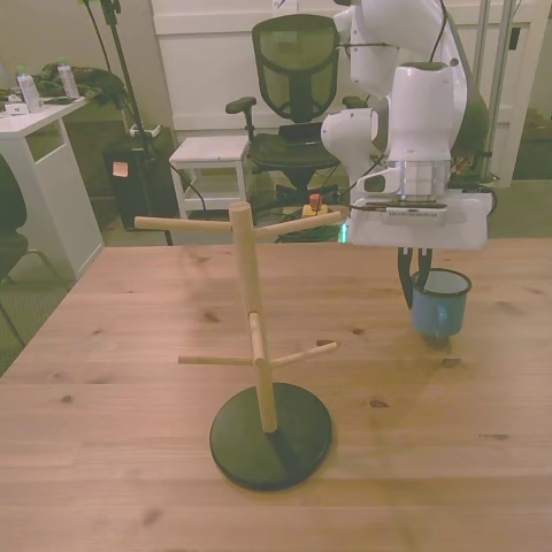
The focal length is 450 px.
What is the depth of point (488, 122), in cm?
68.1
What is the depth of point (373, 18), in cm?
74.7
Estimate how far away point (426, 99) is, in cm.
58.1
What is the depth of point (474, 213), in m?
0.622
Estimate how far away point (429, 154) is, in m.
0.600
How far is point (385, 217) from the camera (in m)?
0.664
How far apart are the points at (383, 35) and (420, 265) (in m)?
0.402
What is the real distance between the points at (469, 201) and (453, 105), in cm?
12.9
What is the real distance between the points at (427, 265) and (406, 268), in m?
0.030
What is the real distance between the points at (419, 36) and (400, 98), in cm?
22.0
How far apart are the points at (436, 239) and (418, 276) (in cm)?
6.3
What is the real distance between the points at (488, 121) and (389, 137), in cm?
16.0
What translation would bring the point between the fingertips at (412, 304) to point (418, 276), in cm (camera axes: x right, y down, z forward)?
0.3, -4.3, -2.5
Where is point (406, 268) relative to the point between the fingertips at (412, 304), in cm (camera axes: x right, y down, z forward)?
-1.4, -5.5, -2.3
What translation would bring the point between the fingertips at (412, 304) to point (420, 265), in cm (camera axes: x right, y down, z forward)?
0.5, -6.0, -3.1
